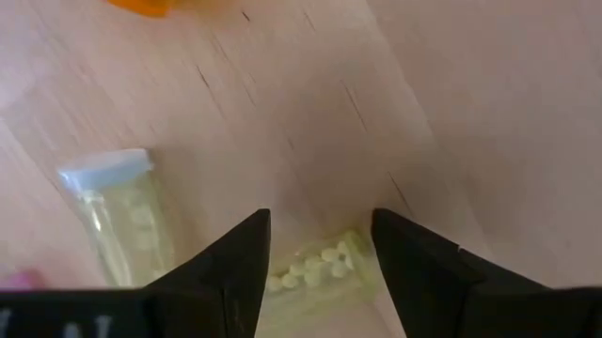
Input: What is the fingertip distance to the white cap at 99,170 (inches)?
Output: 3.0 inches
